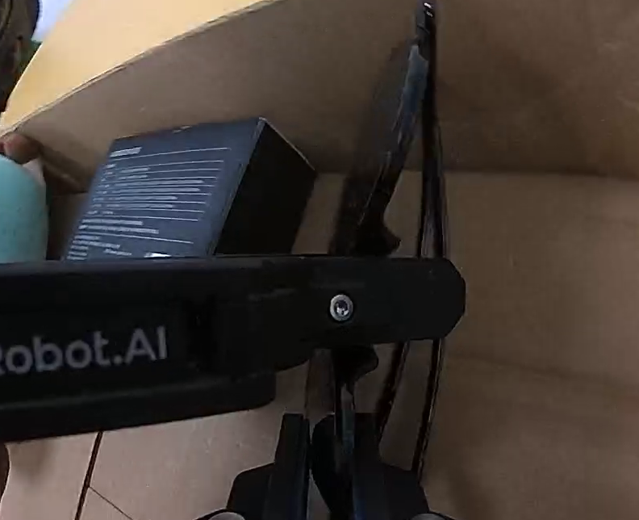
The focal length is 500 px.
Depth of the surface at [500, 417] from the viewer?
146 mm
quick check: the surface at [484, 267] or the surface at [180, 402] closer to cam?
the surface at [180, 402]
Which is farther out, the surface at [457, 443] or the surface at [297, 178]?
the surface at [297, 178]
how far between the surface at [180, 402] and the surface at [457, 443]
106 mm
Range to the surface at [445, 473]?
148 mm
What distance separates the surface at [580, 417] from the camera?
132 mm
Find the real distance, not the image one, between the surface at [484, 267] and the surface at [445, 473].
73 mm
